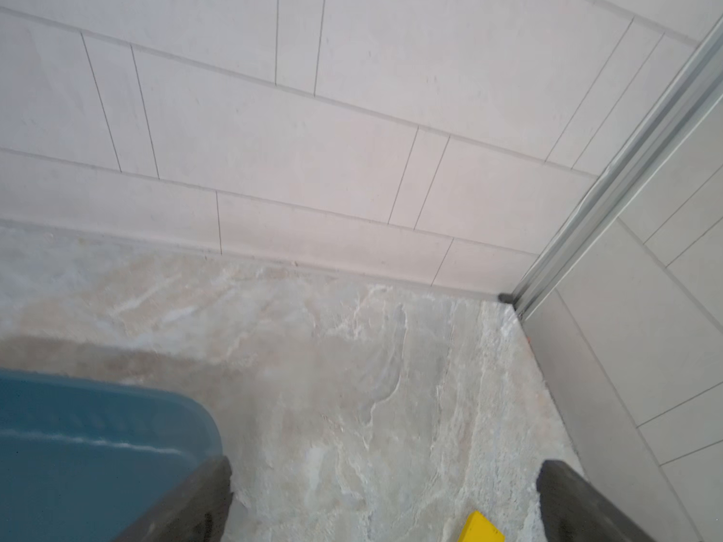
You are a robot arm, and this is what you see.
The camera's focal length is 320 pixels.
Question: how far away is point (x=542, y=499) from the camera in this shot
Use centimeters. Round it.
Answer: I'd say 9 centimeters.

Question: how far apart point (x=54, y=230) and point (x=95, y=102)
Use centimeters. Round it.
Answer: Roughly 17 centimeters in a straight line.

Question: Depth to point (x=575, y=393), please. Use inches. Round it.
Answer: Depth: 15 inches.

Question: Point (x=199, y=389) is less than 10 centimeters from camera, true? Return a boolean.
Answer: False

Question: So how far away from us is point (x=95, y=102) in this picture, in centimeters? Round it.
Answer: Roughly 33 centimeters.

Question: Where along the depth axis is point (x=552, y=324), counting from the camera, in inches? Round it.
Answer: Around 18 inches.

